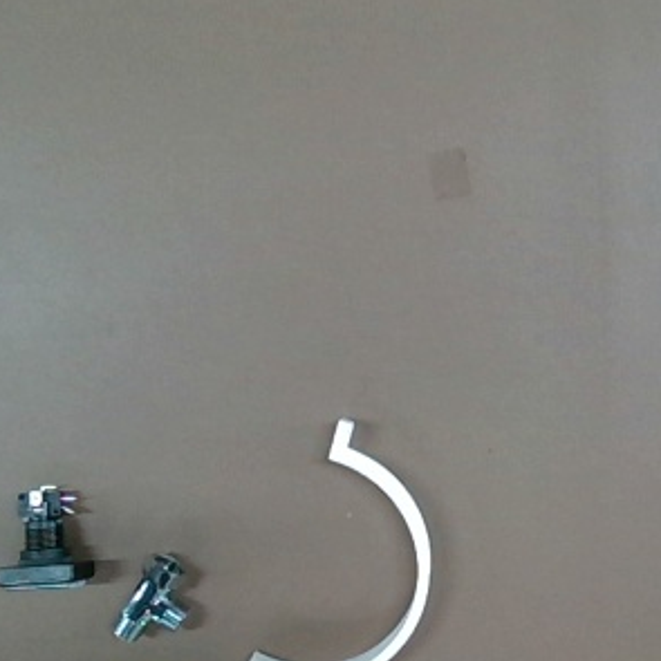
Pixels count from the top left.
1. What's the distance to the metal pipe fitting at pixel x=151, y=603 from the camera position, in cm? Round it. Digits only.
56
